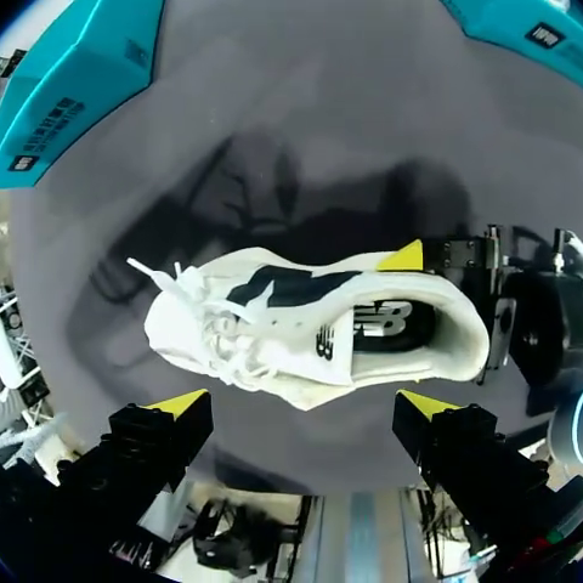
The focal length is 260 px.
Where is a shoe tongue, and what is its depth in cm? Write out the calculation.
Pixel: (321, 358)
Edge pixels: (260, 347), (352, 347)
Size in pixels = 352 - 260 = 92 px
Actual size ≈ 5.6 cm
Depth = focal length * actual size / size in pixels = 260 * 5.6 / 92 = 15.8 cm
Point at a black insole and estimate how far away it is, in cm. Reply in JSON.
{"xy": [391, 324], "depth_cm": 20.1}
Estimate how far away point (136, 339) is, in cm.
29.0
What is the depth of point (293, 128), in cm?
20.5
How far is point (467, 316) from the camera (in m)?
0.126
